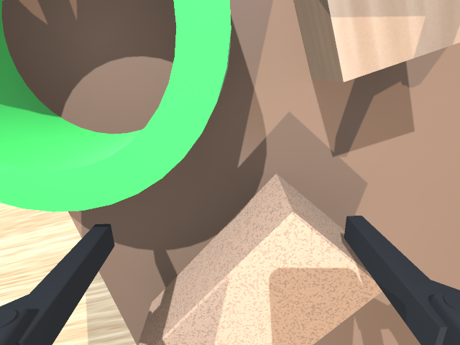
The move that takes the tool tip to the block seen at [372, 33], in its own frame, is 40 millimetres to the right, 66 millimetres up and 5 millimetres back.
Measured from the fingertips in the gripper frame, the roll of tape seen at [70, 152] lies 54 millimetres to the left, 30 millimetres up and 2 millimetres forward.
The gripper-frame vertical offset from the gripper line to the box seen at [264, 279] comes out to 17 millimetres down.
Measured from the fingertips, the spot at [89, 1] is 102 millimetres away.
